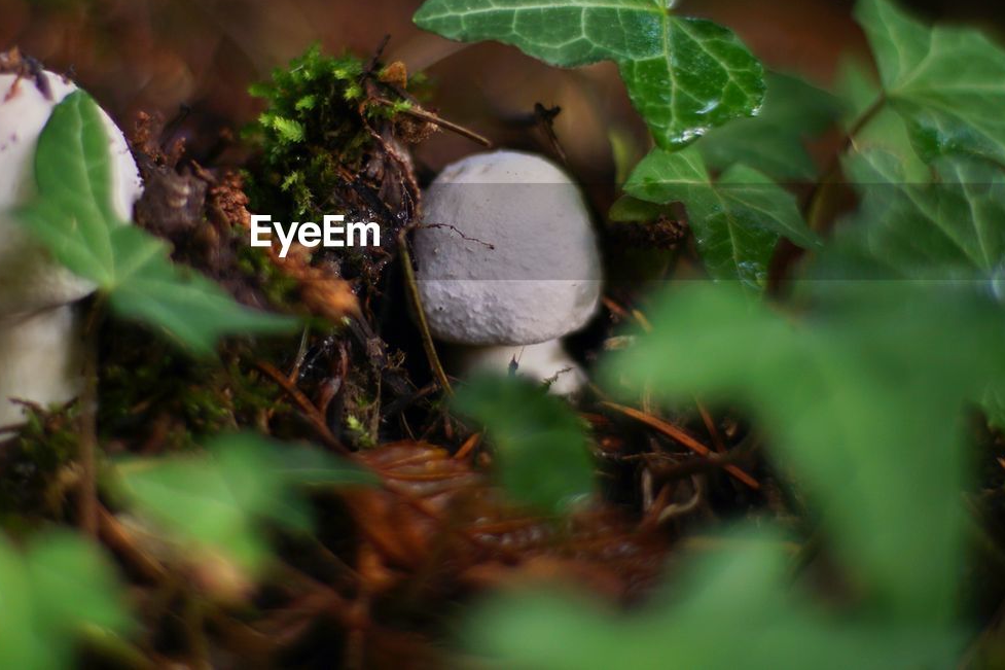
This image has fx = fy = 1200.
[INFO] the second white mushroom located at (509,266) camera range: 176mm
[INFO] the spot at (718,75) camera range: 170mm
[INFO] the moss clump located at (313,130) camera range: 175mm
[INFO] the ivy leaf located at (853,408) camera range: 113mm
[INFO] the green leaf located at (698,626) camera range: 109mm
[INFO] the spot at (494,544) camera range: 142mm
